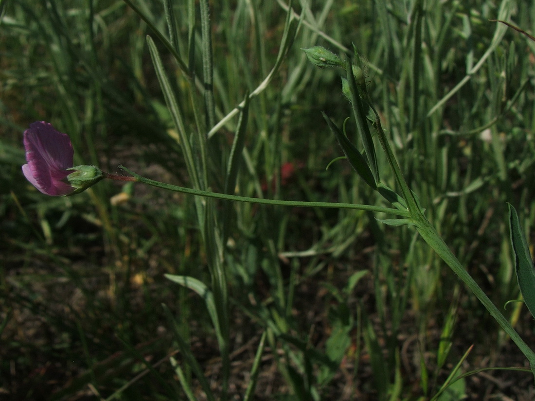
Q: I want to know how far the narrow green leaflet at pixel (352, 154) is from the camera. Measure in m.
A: About 0.13 metres.
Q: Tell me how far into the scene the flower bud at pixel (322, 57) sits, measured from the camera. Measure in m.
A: About 0.13 metres.
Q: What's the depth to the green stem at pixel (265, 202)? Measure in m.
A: About 0.12 metres.
